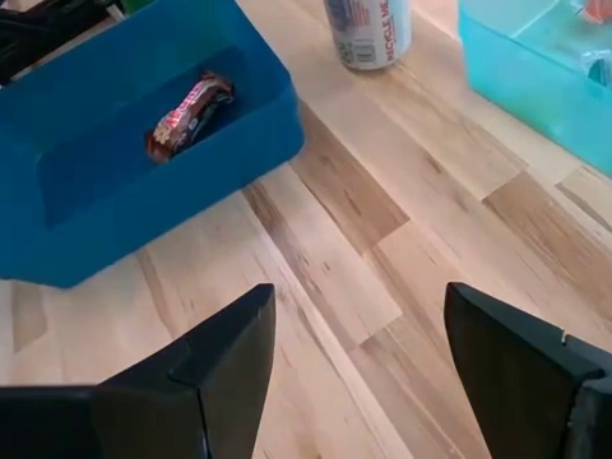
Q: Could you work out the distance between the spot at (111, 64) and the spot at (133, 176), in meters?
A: 0.11m
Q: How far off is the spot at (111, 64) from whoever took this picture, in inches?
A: 15in
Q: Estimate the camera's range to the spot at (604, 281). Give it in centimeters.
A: 23cm
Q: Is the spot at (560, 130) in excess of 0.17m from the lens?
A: yes
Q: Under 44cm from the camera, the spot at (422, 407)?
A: yes
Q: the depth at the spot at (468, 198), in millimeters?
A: 280mm
